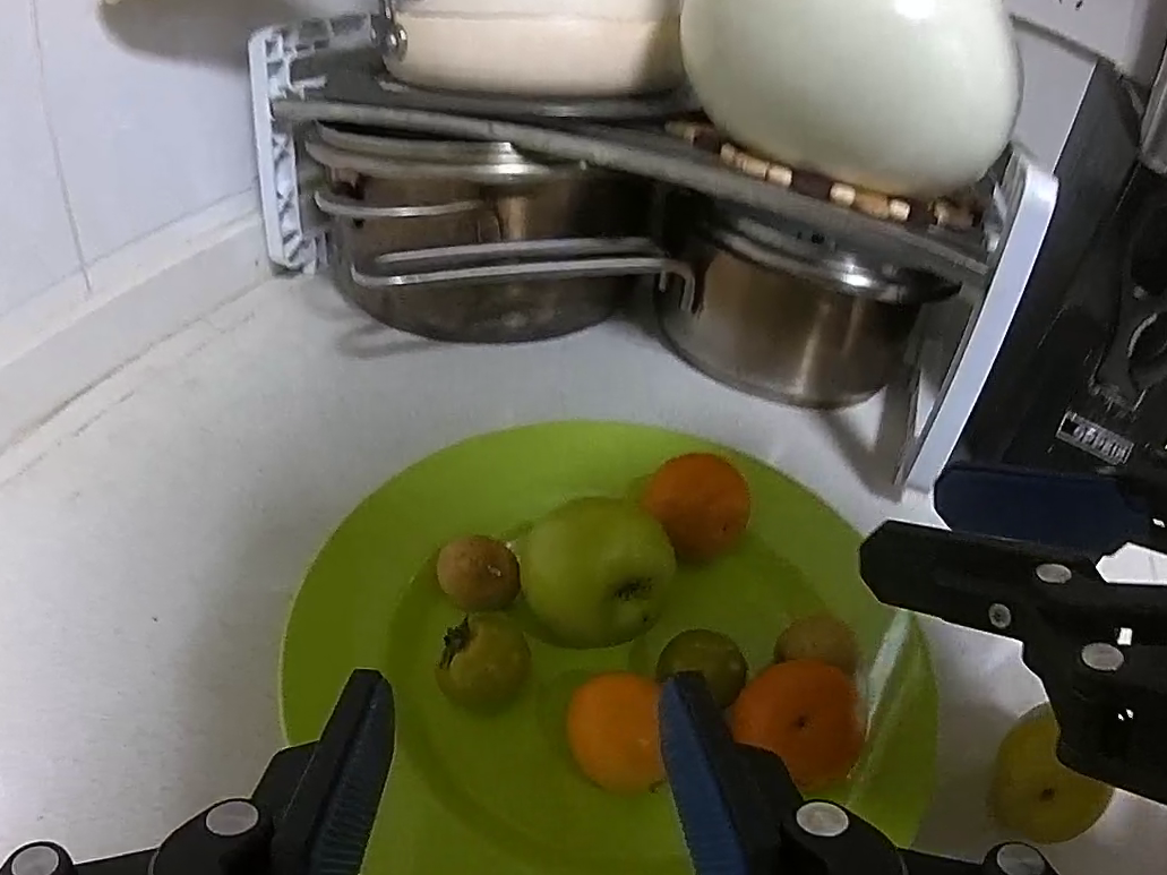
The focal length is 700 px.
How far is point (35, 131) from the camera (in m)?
0.25
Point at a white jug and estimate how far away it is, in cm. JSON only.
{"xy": [850, 52], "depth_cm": 19.1}
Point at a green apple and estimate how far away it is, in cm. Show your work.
Pixel: (598, 569)
Edge pixels: (529, 611), (665, 533)
Apparent size = √((665 - 529)² + (611 - 533)²) = 157 px
Physical size ≈ 4.9 cm
Depth = focal length × physical size / apparent size = 700 × 4.9 / 157 = 21.8 cm
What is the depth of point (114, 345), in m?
0.34
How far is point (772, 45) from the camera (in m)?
0.21
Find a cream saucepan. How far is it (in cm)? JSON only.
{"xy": [535, 7], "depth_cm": 26.2}
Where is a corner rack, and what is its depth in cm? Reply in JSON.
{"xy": [626, 126], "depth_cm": 28.6}
